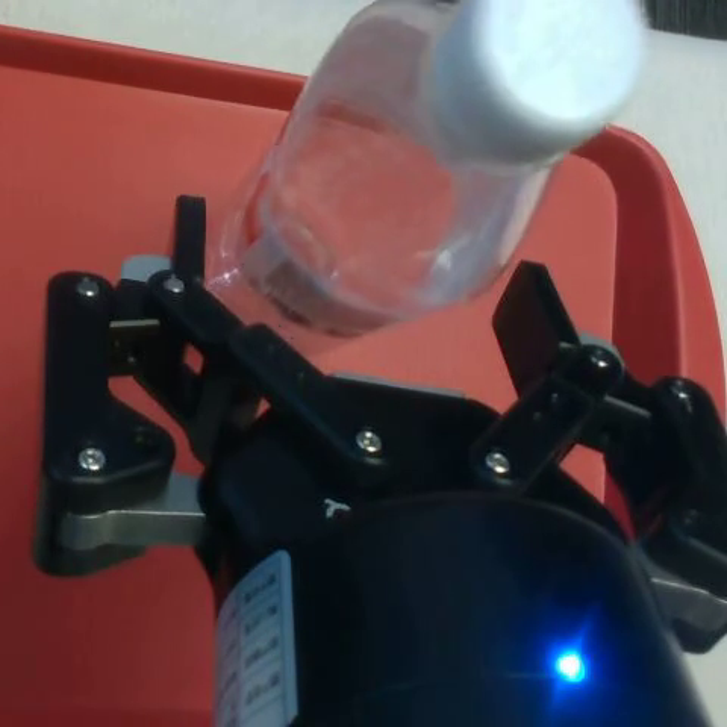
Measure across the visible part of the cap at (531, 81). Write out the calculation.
Actual size ≈ 3.6 cm
Endpoints: (423, 81), (635, 81)
Size in pixels = 635 - 423 = 212 px
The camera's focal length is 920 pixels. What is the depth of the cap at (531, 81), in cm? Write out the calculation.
Depth = focal length * actual size / size in pixels = 920 * 3.6 / 212 = 15.6 cm
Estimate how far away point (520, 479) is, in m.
0.14
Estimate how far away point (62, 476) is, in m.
0.15
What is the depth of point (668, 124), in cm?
41.9
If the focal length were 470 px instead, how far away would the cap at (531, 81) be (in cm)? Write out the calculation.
Depth = focal length * actual size / size in pixels = 470 * 3.6 / 212 = 8.0 cm
